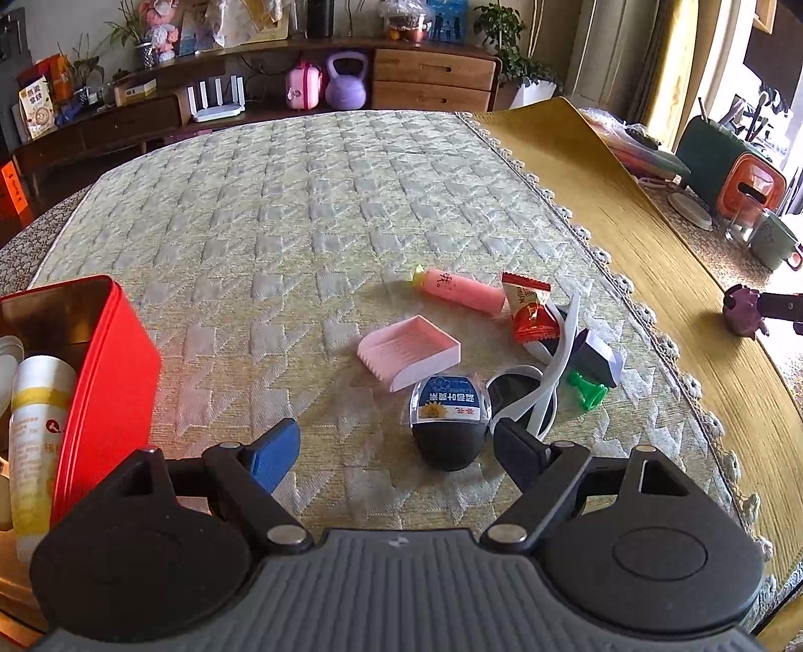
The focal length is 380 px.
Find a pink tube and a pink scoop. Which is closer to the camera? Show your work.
Pink tube: at (462, 292), depth: about 23.2 cm
Pink scoop: at (408, 350), depth: about 19.8 cm
Comparison: 19.8 < 23.2
Answer: pink scoop
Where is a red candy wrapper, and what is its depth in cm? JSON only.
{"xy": [529, 314], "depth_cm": 20.8}
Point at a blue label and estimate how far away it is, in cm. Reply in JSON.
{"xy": [449, 413], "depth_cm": 17.2}
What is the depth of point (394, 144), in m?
0.40
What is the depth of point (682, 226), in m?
0.39
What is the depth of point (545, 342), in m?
0.21
